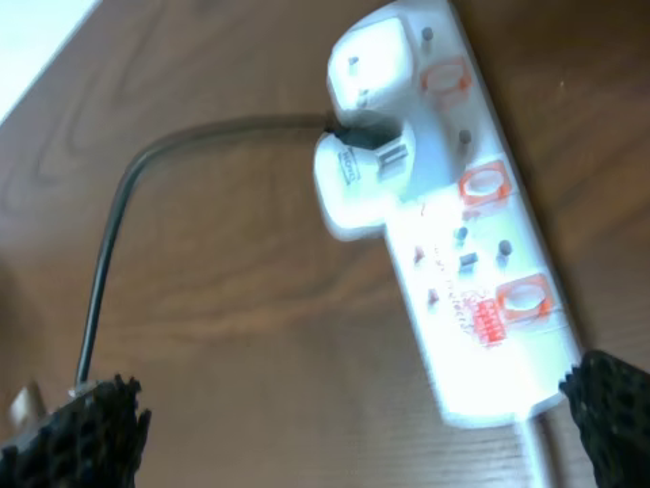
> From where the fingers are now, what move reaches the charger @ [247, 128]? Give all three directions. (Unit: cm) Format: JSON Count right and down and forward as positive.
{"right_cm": -6.7, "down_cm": -1.4, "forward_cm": 25.3}
